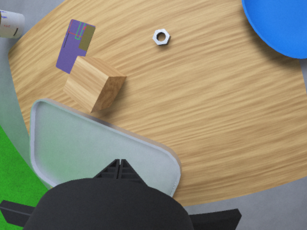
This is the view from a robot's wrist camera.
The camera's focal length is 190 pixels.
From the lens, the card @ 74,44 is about 10 inches away.
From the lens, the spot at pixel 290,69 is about 8 inches away.
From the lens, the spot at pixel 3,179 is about 18 inches away.
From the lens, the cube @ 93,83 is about 8 inches away.
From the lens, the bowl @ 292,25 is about 7 inches away.
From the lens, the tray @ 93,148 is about 11 inches away.
